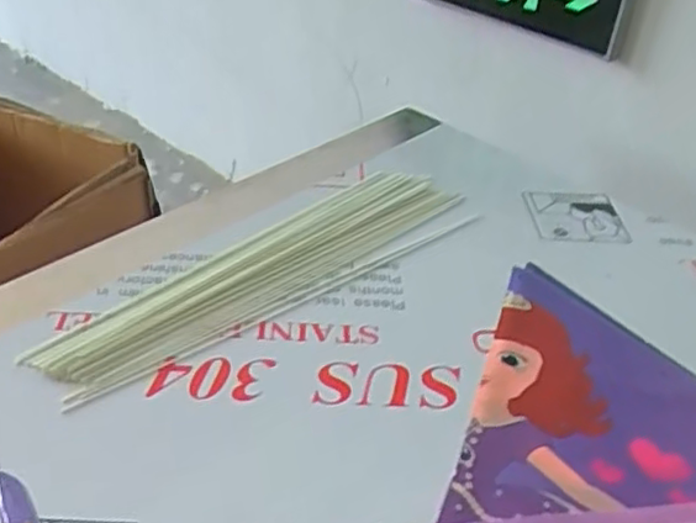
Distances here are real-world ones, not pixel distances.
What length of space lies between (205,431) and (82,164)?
0.627 m

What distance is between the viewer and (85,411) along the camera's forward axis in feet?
1.885

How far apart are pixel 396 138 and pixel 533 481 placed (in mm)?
503

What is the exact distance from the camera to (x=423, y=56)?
1304 millimetres

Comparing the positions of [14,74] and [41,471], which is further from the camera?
[14,74]

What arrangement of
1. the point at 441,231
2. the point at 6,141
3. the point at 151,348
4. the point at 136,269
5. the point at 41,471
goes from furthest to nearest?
1. the point at 6,141
2. the point at 441,231
3. the point at 136,269
4. the point at 151,348
5. the point at 41,471

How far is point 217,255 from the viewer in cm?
72.2

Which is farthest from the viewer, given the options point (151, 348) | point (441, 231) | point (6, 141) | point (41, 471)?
point (6, 141)

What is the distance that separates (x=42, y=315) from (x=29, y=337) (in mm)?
37

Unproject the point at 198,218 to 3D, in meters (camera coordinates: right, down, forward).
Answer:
(-0.146, -0.042, 0.759)

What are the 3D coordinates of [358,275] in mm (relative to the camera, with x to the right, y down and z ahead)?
(10, 13, 715)

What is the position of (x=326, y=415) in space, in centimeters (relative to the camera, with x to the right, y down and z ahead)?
(-1.6, 11.5, 58.7)

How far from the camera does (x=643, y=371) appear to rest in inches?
24.24

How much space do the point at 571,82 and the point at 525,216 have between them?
0.318 meters

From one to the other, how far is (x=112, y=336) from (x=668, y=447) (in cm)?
43.3

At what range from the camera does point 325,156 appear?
0.890 metres

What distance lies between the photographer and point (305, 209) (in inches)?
31.53

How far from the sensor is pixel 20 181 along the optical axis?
113.6cm

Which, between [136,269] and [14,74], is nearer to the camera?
[136,269]

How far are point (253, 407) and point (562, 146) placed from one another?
0.642 meters

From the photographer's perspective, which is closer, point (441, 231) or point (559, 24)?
point (441, 231)

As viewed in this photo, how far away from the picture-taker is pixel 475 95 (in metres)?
1.328

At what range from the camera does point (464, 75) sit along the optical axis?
1.299m
